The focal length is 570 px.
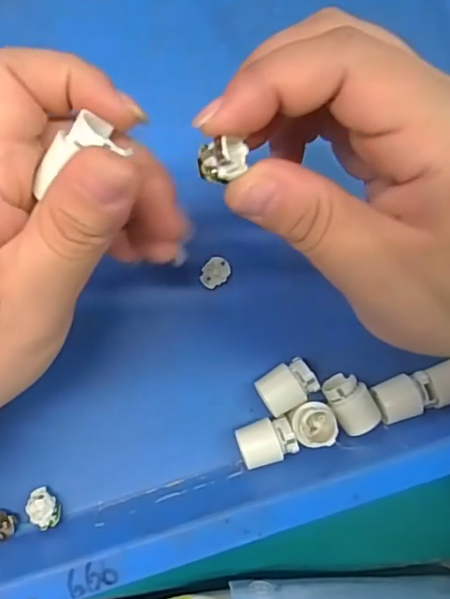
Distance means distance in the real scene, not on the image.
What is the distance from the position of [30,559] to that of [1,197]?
0.191 metres

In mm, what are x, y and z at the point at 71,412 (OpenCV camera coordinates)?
(-77, 57, 278)

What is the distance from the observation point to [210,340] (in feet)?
0.950

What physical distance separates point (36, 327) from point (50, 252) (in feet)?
0.074

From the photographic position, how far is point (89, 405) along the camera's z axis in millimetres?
280

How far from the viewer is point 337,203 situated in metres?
0.161

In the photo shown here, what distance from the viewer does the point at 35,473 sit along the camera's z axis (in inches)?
10.67

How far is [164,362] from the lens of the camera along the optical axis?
0.288 meters

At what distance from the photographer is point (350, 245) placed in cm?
15.9

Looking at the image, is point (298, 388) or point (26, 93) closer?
point (26, 93)

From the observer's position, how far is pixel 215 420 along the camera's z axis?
0.949 feet

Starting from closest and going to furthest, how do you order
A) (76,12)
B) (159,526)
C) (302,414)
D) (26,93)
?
(26,93) → (159,526) → (302,414) → (76,12)

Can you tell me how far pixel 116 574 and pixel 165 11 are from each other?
28.0cm

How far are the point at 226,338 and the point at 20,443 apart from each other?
11.4 cm

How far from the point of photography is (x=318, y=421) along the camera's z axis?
0.932ft

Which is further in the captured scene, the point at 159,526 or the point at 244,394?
the point at 244,394

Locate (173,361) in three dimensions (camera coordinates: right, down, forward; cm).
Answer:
(-2.7, 3.2, 28.9)

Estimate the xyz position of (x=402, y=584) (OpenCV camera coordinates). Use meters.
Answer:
(0.082, 0.134, 0.269)

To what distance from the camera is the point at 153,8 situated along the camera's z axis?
0.302m

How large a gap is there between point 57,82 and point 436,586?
0.900ft

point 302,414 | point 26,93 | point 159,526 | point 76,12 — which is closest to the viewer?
point 26,93

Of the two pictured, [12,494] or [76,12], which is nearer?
[12,494]

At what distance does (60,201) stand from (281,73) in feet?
0.212
